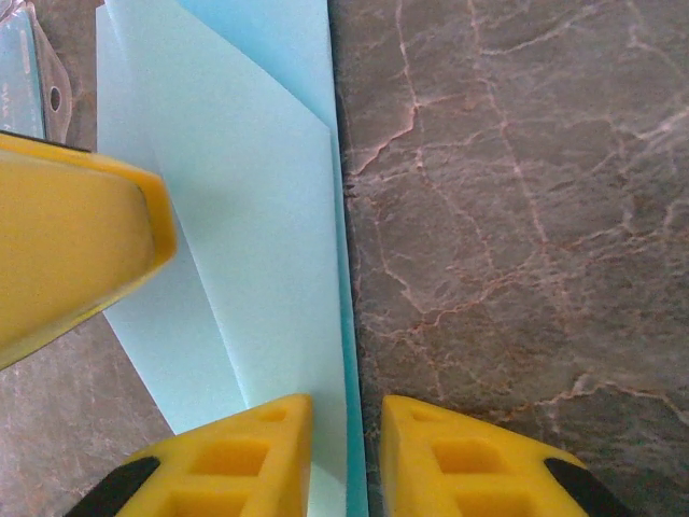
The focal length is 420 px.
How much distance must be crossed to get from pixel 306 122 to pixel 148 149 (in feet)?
0.223

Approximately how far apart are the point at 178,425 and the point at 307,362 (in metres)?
0.065

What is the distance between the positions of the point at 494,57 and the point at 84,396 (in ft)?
0.632

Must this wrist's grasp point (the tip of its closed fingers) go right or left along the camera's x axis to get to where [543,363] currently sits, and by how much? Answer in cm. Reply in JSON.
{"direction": "right", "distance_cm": 3.4}

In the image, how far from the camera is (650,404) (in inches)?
2.59

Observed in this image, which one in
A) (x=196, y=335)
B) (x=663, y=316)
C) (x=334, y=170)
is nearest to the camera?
(x=663, y=316)

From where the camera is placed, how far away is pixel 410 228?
8.7cm

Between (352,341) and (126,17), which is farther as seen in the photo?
(126,17)

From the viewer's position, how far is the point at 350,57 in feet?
0.301

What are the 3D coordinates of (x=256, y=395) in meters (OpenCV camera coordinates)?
(-0.023, 0.035, 0.105)

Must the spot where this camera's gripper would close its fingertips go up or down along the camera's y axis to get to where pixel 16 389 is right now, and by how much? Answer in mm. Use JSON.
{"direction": "down", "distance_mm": 34}

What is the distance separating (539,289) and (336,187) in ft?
0.153

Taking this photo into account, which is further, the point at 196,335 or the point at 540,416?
the point at 196,335

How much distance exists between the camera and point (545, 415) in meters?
0.075

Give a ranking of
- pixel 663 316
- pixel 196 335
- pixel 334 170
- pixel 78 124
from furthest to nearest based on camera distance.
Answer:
pixel 78 124 > pixel 196 335 > pixel 334 170 > pixel 663 316

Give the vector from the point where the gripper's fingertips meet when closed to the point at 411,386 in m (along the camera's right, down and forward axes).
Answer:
(0.013, -0.007, -0.004)

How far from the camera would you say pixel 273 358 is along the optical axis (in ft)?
0.334

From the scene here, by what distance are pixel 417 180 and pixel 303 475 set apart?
0.061 meters

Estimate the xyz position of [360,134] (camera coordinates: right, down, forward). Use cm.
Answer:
(0.2, -2.6, 9.2)

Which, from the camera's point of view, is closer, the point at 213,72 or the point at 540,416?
the point at 540,416

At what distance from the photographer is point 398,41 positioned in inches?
3.35

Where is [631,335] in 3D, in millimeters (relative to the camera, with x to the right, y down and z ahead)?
(45, 13, 67)

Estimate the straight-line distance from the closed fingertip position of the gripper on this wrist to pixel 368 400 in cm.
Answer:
0.5

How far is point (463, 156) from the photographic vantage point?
3.13 inches

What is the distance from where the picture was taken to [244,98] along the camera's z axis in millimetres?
102

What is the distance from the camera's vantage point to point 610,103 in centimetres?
6.6

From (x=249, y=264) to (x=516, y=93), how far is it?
0.069 metres
